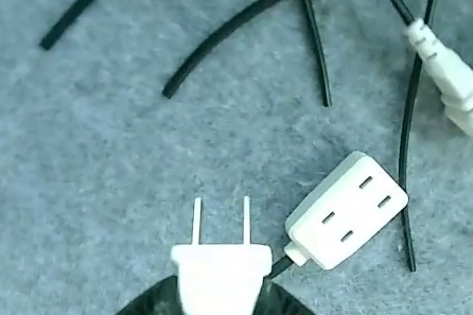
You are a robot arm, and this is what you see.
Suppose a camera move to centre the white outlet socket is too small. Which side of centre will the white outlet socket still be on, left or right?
right

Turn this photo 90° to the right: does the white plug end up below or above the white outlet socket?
above

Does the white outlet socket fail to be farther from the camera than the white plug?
no

